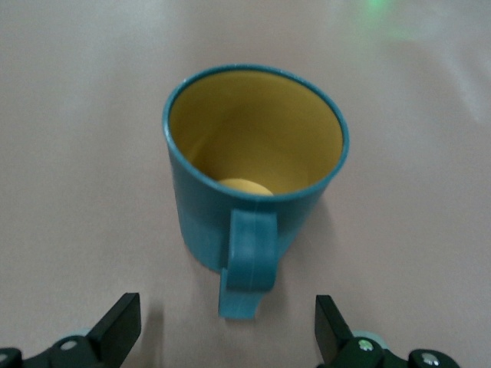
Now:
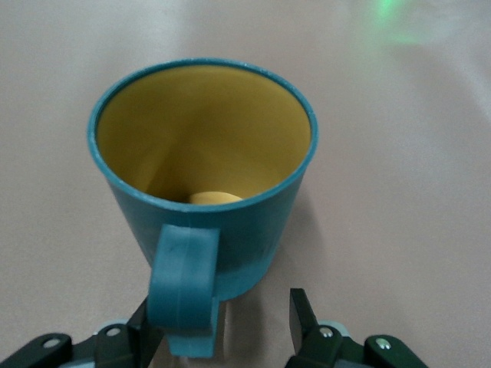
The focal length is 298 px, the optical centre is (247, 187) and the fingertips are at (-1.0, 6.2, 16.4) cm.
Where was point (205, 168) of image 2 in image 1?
[230, 156]
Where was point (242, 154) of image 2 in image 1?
[268, 145]
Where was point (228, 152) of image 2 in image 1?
[254, 143]
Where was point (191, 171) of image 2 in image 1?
[218, 159]
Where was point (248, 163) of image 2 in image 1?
[272, 153]
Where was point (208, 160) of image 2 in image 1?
[234, 150]
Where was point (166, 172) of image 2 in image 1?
[201, 159]
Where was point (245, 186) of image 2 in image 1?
[268, 175]
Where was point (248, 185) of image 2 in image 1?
[271, 174]
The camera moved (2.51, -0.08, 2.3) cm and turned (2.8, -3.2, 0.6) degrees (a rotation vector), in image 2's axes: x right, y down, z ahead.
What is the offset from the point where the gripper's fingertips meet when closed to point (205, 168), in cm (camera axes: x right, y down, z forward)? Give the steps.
Same point in image 1: (230, 156)
Lens distortion: small
With the camera's turn undone = (230, 156) rotated by (-2.8, 3.2, -0.6) degrees = (246, 171)
Shift in x = 246 - 205 = 41 px
Pixels from centre = 246 - 247 = -1 px
Depth = (focal length · move right - pixels from centre · move ahead) / shift = (298 · 2.51 - (-1) · 2.3) / 41 = (747.98 - (-2.3)) / 41 = 750.28 / 41 = 18.3 cm
Right of the camera = (x - centre x) · depth / focal length = (205 - 247) · 18.3 / 298 = -2.6 cm
Down from the camera = (y - centre y) · depth / focal length = (168 - 187) · 18.3 / 298 = -1.2 cm
From the fingertips = (right, down, depth) - fingertips = (-2.6, -1.2, 18.3) - (-1.0, 6.2, 16.4) = (-1.6, -7.4, 1.9) cm
Would closing now pinch that exact spot? no
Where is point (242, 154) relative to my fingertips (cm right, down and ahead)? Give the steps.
Same point in image 1: (268, 145)
Lens distortion: small
With the camera's turn undone = (268, 145) rotated by (-2.8, 3.2, -0.6) degrees = (284, 159)
Shift in x = 284 - 242 = 42 px
Pixels from centre = 284 - 247 = 37 px
Depth = (focal length · move right - pixels from centre · move ahead) / shift = (298 · 2.51 - 37 · 2.3) / 42 = (747.98 - 85.1) / 42 = 662.88 / 42 = 15.8 cm
Right of the camera = (x - centre x) · depth / focal length = (242 - 247) · 15.8 / 298 = -0.3 cm
Down from the camera = (y - centre y) · depth / focal length = (154 - 187) · 15.8 / 298 = -1.7 cm
From the fingertips = (right, down, depth) - fingertips = (-0.3, -1.7, 15.8) - (-1.0, 6.2, 16.4) = (0.7, -7.9, -0.6) cm
Would closing now pinch that exact spot? no
